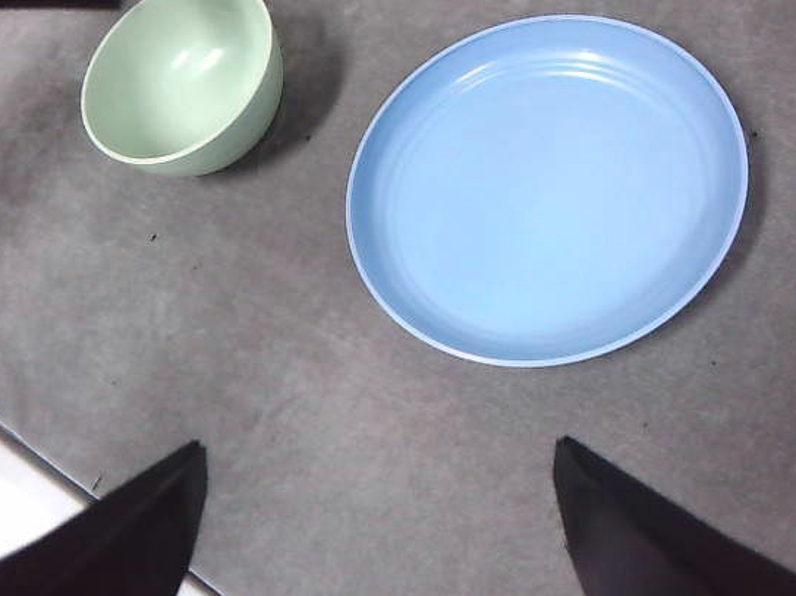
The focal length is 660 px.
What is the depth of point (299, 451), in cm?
35.7
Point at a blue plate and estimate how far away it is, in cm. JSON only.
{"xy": [548, 179], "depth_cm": 35.9}
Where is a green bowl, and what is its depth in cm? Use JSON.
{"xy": [183, 78], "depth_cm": 46.1}
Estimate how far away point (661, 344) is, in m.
0.32
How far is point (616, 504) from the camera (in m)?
0.10
